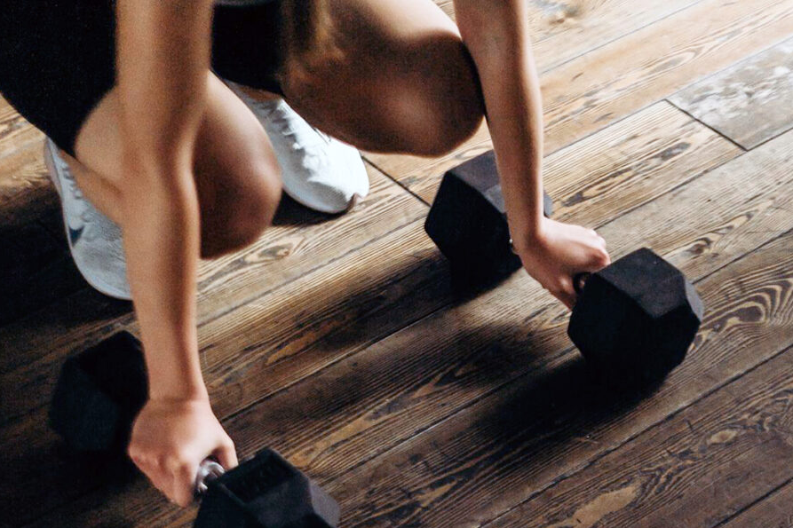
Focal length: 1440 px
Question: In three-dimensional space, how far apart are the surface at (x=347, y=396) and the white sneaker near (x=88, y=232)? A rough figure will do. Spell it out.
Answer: Thirty-three centimetres

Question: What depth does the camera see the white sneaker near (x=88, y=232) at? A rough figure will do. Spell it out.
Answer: One hundred forty-five centimetres

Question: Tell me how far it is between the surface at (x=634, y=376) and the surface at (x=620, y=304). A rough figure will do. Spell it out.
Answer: Eight centimetres

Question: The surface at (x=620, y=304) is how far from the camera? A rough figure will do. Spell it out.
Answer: One hundred twenty-eight centimetres

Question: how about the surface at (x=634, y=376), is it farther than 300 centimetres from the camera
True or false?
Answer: False

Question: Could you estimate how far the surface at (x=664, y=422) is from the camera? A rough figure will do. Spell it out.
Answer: One hundred thirty centimetres

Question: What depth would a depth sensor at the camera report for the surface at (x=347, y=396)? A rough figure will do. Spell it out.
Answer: One hundred thirty-five centimetres

